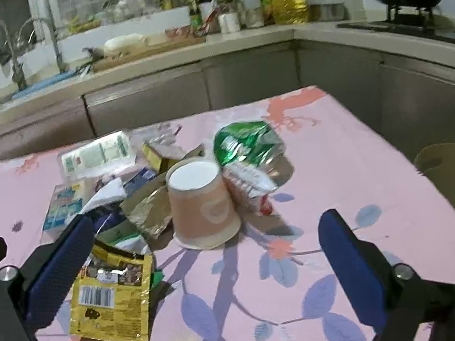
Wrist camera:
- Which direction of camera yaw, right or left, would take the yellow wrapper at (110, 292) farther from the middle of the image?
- right
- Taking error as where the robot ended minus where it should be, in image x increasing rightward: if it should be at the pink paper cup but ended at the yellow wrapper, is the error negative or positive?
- negative
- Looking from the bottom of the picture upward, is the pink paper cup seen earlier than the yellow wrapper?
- no
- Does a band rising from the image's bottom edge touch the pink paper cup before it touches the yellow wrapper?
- no
